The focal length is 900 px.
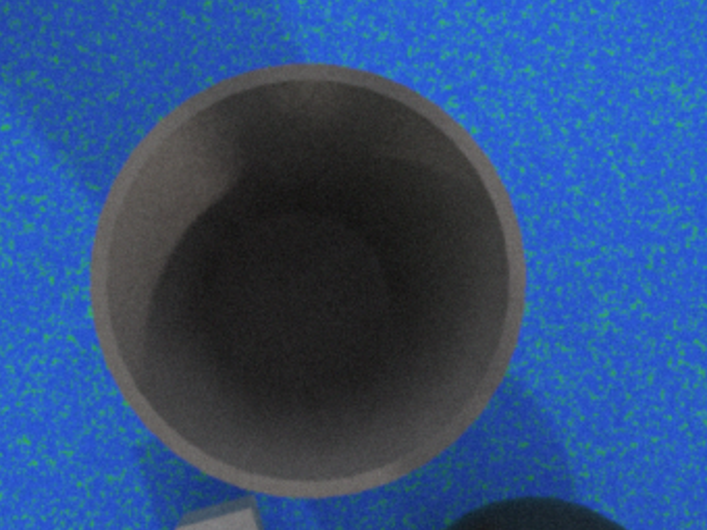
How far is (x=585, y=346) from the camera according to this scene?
259mm

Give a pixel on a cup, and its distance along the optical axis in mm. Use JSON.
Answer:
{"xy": [308, 281], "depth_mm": 251}

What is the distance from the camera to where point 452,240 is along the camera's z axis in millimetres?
192

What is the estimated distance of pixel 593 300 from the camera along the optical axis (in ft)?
0.853

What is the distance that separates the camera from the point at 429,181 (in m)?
0.187

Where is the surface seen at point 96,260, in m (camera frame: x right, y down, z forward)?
(-0.046, -0.001, 0.160)

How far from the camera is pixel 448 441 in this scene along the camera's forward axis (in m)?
0.161

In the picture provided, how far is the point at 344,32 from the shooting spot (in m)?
0.261

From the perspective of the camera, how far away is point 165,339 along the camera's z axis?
0.191 meters

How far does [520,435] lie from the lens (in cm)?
25.6
